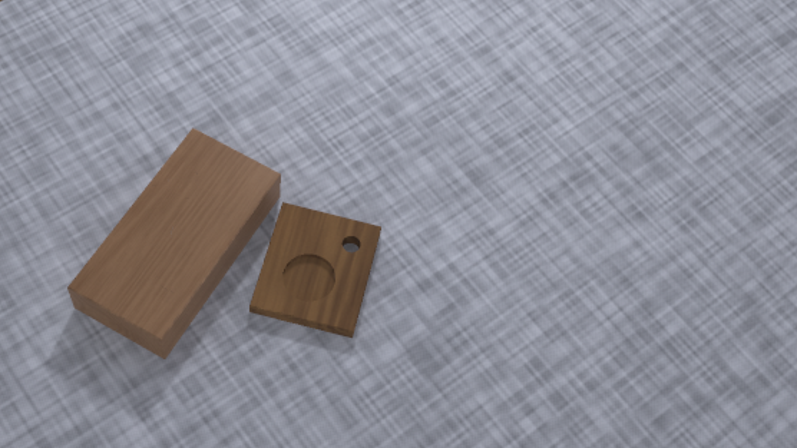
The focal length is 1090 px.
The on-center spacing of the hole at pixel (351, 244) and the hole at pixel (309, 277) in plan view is 33 millimetres.
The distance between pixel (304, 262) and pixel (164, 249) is 82 millimetres.
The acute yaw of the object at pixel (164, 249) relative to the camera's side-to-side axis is 62 degrees.
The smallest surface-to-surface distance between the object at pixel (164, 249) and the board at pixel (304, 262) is 5 millimetres.
